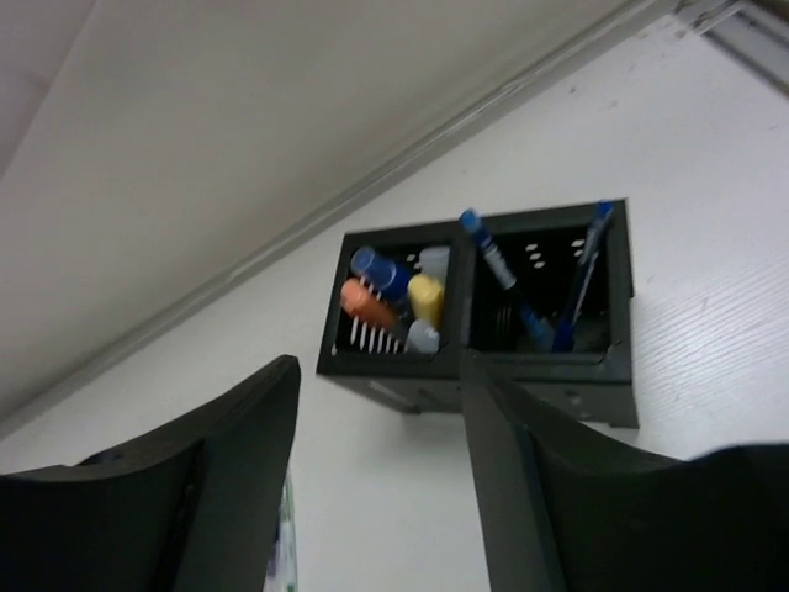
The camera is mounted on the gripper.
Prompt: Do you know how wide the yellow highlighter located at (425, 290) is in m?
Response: ~0.020 meters

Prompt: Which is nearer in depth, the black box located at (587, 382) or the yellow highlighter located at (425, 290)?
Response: the black box

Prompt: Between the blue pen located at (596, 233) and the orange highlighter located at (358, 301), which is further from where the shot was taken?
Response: the orange highlighter

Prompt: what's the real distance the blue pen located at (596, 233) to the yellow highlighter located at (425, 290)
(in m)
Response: ~0.101 meters

